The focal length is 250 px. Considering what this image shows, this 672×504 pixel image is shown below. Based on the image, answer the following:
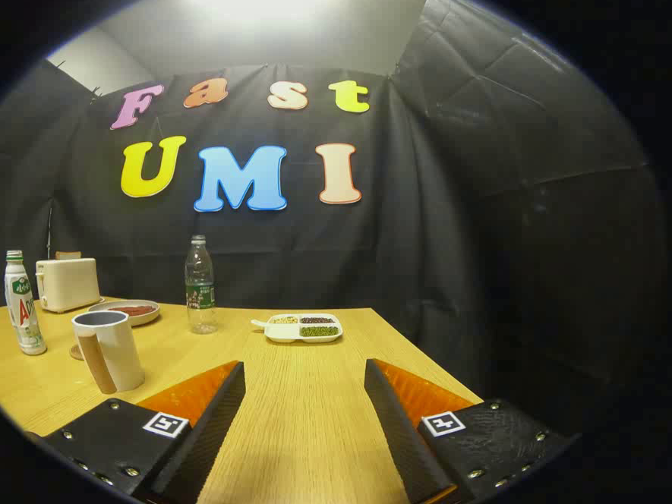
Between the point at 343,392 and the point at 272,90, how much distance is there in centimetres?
128.1

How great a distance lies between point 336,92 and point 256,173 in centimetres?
62.7

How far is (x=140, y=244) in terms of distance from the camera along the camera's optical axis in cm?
74.0

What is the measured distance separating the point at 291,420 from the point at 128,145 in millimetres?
1293

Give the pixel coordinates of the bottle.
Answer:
[23, 304]

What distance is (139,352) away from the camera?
0.914 ft

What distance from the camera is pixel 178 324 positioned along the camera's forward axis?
0.459 metres

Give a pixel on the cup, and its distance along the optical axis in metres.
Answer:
(110, 351), 0.164 metres

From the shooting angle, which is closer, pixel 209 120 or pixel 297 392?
pixel 297 392

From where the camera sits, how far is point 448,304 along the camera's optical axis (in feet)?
2.366

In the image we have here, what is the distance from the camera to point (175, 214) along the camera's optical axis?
0.785 metres

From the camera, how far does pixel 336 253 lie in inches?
35.41

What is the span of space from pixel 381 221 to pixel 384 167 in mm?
255

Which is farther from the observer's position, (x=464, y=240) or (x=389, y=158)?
(x=389, y=158)

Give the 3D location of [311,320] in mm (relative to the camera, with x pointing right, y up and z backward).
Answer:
(-46, -155, -471)

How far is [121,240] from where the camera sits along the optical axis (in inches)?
28.18

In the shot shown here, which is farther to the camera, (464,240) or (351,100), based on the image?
(351,100)

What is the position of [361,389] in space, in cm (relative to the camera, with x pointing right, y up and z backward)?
(3.5, -18.5, -25.1)

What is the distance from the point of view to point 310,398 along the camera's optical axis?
22.8cm
